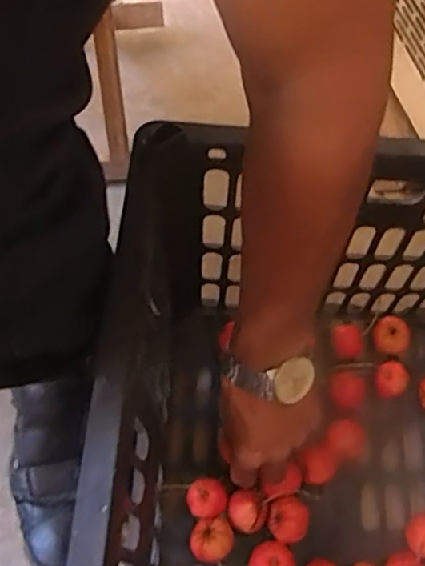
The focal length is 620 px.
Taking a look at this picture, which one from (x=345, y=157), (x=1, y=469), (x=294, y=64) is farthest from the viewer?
(x=1, y=469)

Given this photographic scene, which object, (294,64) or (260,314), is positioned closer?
(294,64)

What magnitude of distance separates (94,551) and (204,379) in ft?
1.053

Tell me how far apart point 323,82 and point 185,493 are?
38.6 cm

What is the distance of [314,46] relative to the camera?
243mm

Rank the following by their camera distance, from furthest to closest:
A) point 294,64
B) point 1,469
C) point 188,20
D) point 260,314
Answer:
point 188,20 > point 1,469 > point 260,314 > point 294,64

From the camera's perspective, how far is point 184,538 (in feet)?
1.680

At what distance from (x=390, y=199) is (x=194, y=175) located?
14.7cm

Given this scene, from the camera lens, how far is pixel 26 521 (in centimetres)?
52.0

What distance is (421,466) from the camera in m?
0.554

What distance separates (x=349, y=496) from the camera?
21.58 inches

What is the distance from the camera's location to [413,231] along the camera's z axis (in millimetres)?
475

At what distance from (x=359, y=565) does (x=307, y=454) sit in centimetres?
9.3

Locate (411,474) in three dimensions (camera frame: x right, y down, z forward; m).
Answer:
(0.178, 0.170, 0.550)

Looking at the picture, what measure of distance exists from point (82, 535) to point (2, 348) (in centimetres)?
9.7

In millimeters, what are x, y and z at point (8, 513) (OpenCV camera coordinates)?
(-173, 196, 551)

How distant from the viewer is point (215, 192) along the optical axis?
1.462ft

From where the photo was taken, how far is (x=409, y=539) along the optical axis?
0.509 m

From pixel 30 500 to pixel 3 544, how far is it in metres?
0.053

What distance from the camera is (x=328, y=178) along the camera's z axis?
0.944ft

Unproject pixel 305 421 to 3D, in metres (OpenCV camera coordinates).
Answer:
(0.071, 0.104, 0.471)

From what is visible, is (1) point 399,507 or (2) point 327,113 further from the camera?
(1) point 399,507
